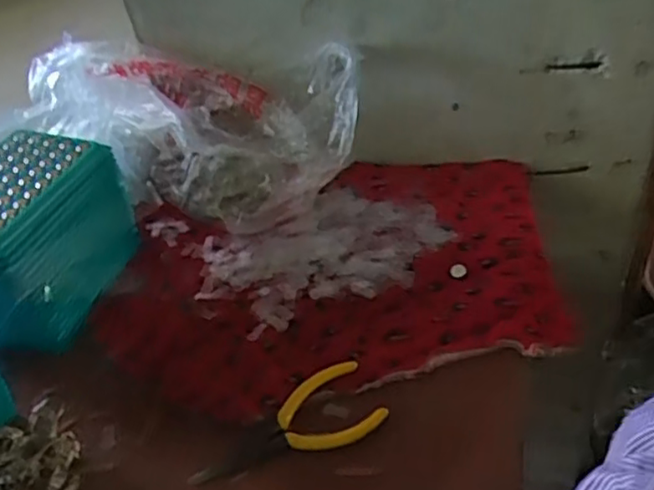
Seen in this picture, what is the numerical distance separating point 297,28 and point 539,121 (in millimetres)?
222

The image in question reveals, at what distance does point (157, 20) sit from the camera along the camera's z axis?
569mm

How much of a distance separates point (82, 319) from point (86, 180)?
10.4 cm

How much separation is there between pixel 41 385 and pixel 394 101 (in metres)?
0.358

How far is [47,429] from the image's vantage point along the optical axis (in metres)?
0.410

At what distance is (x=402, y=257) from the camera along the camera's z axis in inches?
19.75

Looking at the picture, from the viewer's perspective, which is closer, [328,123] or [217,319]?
[217,319]

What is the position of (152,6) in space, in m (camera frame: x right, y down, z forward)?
(-0.151, -0.207, 0.560)

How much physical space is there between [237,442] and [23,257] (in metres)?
0.191

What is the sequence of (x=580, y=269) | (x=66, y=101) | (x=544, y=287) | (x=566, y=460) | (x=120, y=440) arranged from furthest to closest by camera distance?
(x=566, y=460) → (x=580, y=269) → (x=66, y=101) → (x=544, y=287) → (x=120, y=440)

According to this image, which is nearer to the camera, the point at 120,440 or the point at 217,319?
the point at 120,440

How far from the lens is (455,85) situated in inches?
21.29

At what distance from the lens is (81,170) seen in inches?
19.03

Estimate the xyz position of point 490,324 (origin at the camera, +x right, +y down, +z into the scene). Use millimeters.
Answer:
(110, 54, 435)

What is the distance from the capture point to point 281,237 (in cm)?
53.6

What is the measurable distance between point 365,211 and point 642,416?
11.85 inches

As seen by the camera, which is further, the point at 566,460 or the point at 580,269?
the point at 566,460

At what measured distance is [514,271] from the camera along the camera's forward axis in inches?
18.70

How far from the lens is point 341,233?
53.7 centimetres

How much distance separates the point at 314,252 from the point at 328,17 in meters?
0.194

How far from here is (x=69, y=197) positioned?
1.543ft

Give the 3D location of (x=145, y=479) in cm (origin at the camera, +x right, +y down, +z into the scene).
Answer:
(-11.0, 14.2, 39.2)

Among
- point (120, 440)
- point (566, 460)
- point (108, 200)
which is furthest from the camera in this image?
point (566, 460)
